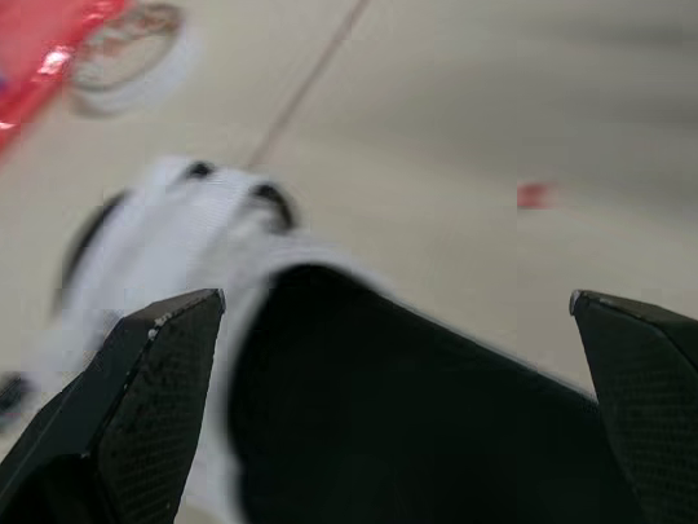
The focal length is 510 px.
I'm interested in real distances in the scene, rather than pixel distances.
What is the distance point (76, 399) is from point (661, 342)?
8.0 cm

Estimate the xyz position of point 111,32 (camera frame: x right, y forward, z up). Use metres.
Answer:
(-0.170, 0.363, 0.163)

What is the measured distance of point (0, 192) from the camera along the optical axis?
336mm

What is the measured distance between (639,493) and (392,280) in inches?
4.70

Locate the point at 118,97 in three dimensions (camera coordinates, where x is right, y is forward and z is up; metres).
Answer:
(-0.155, 0.341, 0.110)

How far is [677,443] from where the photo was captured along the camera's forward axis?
0.068 meters

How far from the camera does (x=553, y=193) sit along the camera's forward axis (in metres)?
0.192

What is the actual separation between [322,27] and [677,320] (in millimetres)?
278

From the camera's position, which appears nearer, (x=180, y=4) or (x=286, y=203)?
(x=286, y=203)

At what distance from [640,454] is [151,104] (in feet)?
1.070

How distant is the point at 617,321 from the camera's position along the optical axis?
8.6 cm

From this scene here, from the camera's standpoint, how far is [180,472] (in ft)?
0.254

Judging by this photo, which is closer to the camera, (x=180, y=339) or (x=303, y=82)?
(x=180, y=339)

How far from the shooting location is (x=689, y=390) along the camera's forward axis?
6.6 centimetres

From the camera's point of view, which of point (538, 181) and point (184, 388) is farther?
point (538, 181)

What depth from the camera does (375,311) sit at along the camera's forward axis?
18.3cm

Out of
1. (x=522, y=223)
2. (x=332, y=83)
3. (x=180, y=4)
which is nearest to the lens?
(x=522, y=223)

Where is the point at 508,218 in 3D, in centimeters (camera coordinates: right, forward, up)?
(6.0, 19.3, 1.7)

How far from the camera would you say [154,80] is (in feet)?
1.105

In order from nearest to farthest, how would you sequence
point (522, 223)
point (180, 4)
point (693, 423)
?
1. point (693, 423)
2. point (522, 223)
3. point (180, 4)

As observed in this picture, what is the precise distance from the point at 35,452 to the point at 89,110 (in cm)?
34.7

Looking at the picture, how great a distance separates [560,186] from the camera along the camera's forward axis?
19.3cm

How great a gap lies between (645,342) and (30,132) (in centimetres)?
40.9
